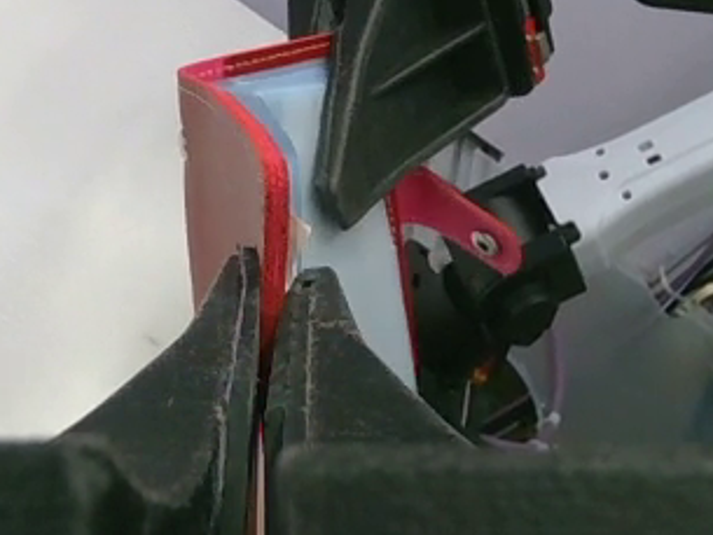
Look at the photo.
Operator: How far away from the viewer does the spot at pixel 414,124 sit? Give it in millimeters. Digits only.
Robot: 253
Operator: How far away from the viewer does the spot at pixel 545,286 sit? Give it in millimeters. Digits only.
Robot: 543
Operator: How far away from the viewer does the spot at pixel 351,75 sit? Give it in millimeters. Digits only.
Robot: 230
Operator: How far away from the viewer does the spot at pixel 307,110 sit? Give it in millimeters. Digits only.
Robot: 226
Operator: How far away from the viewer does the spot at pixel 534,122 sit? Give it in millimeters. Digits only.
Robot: 855
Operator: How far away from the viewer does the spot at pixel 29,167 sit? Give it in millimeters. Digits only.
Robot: 539
